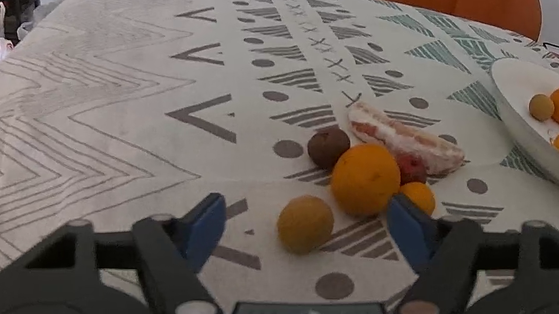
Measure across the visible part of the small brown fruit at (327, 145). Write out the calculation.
True size ≈ 2.6 cm
Opposite edges: (314, 162), (341, 129)
Size in the image = sqrt((341 - 314)^2 + (162 - 129)^2) = 43 px
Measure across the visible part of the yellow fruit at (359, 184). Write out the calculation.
True size ≈ 3.7 cm
Opposite edges: (338, 202), (392, 157)
Size in the image = sqrt((392 - 338)^2 + (202 - 157)^2) = 70 px
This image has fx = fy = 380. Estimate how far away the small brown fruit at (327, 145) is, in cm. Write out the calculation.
Depth = focal length * true size / size in the image = 380 * 2.6 / 43 = 23.0 cm
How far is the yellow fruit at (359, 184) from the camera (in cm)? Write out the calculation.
Depth = focal length * true size / size in the image = 380 * 3.7 / 70 = 20.1 cm
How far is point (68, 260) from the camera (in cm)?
7.8
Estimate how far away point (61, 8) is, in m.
0.326
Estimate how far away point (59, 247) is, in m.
0.077
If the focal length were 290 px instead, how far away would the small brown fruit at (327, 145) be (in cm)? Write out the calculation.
Depth = focal length * true size / size in the image = 290 * 2.6 / 43 = 17.5 cm
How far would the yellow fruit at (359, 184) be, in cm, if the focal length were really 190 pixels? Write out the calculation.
Depth = focal length * true size / size in the image = 190 * 3.7 / 70 = 10.0 cm
